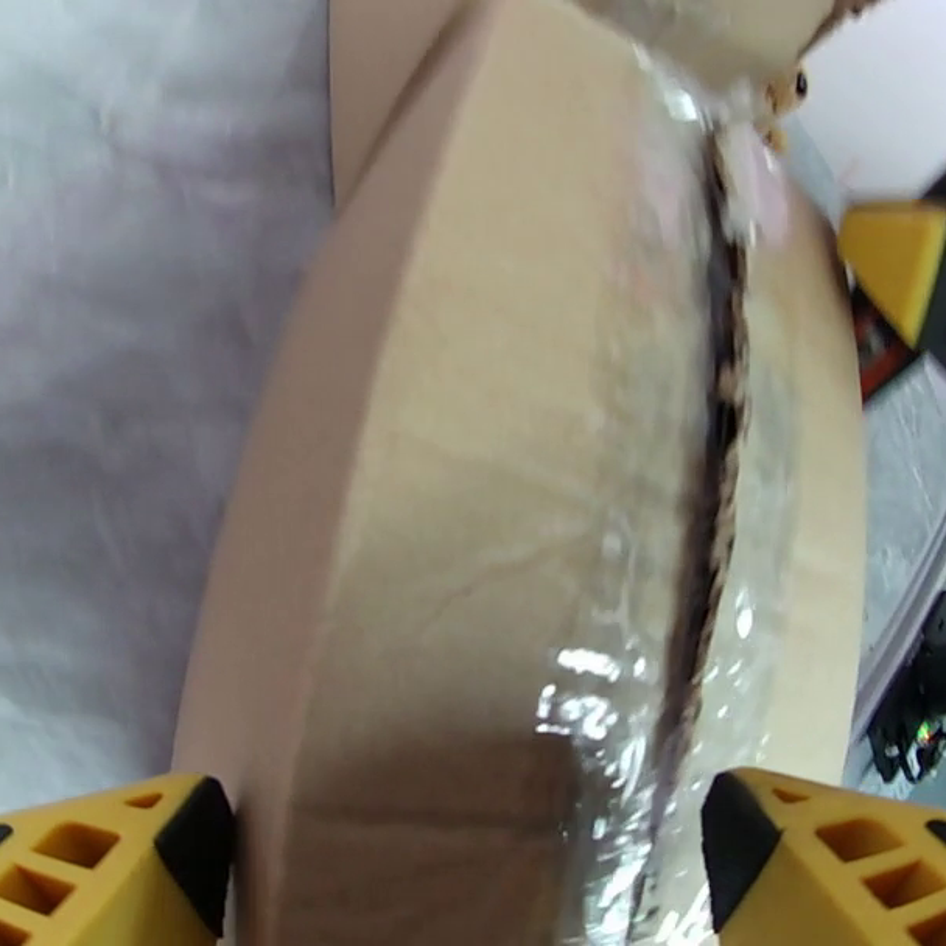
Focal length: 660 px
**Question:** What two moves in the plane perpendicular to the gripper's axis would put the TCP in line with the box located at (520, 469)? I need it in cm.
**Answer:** It's 0.5 centimeters right and 4.2 centimeters up.

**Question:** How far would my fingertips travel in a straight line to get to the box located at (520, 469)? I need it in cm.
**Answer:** Estimated at 5.2 centimeters.

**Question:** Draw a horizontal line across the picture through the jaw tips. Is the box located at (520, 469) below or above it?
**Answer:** In the picture, the box located at (520, 469) is above the jaw tips.

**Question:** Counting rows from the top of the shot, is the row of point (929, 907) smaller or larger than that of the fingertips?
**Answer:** The row number is larger for point (929, 907).

